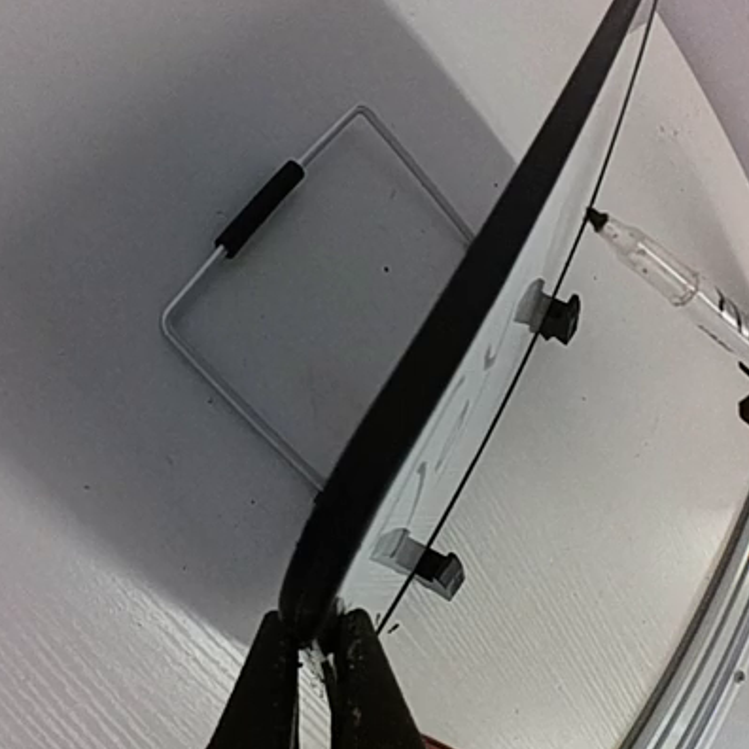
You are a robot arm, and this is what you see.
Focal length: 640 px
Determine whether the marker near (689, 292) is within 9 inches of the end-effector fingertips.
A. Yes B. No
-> A
